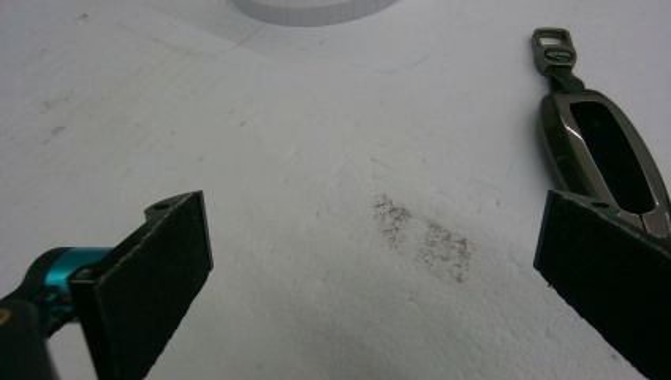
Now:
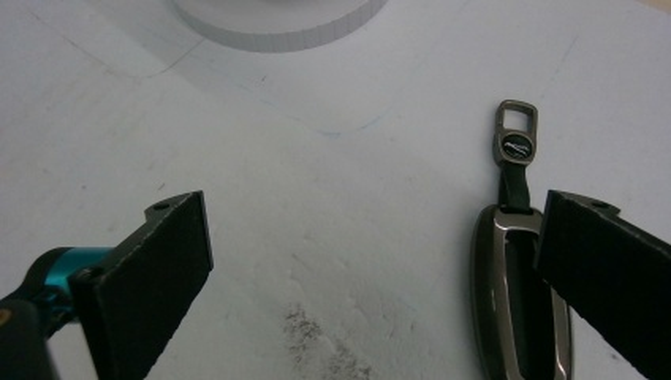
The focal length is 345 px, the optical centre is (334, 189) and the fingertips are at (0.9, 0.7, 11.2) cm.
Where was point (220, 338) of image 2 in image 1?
[314, 230]
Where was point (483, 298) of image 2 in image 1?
[565, 160]
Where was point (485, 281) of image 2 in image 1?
[561, 146]
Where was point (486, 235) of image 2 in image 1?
[551, 112]
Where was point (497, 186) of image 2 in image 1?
[548, 89]
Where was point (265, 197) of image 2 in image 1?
[337, 120]
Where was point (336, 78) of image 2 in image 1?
[384, 35]
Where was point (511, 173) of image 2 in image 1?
[560, 71]
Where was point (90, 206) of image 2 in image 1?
[180, 145]
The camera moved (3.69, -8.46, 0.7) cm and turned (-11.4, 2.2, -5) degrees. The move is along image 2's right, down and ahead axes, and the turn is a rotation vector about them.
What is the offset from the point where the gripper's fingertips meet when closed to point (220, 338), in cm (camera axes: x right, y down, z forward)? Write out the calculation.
Same point in image 1: (314, 230)
Lens distortion: small
Corrected for the turn = (314, 230) rotated by (11.4, -2.2, 5) degrees = (300, 159)
Shift in y = 159 - 338 = -179 px
Pixels from centre = 159 - 189 = -30 px
Depth = (focal length * move down - pixels from centre * move ahead) / shift = (345 * (-8.46) - (-30) * 0.7) / (-179) = (-2918.7 - (-21)) / (-179) = -2897.7 / (-179) = 16.2 cm
Right of the camera = (x - centre x) * depth / focal length = (220 - 334) * 16.2 / 345 = -5.4 cm
Down from the camera = (y - centre y) * depth / focal length = (338 - 189) * 16.2 / 345 = 7.0 cm
Offset = (right, down, depth) - fingertips = (-5.4, 7.0, 16.2) - (0.9, 0.7, 11.2) = (-6.3, 6.3, 5.0) cm
Would the fingertips close on that exact spot? no
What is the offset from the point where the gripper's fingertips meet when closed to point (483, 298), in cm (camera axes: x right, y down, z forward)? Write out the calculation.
Same point in image 1: (565, 160)
Lens distortion: small
Corrected for the turn = (565, 160) rotated by (11.4, -2.2, 5) degrees = (558, 111)
Shift in y = 111 - 298 = -187 px
Pixels from centre = 111 - 189 = -78 px
Depth = (focal length * move down - pixels from centre * move ahead) / shift = (345 * (-8.46) - (-78) * 0.7) / (-187) = (-2918.7 - (-54.6)) / (-187) = -2864.1 / (-187) = 15.3 cm
Right of the camera = (x - centre x) * depth / focal length = (483 - 334) * 15.3 / 345 = 6.6 cm
Down from the camera = (y - centre y) * depth / focal length = (298 - 189) * 15.3 / 345 = 4.8 cm
Offset = (right, down, depth) - fingertips = (6.6, 4.8, 15.3) - (0.9, 0.7, 11.2) = (5.7, 4.1, 4.1) cm
Would the fingertips close on that exact spot? no
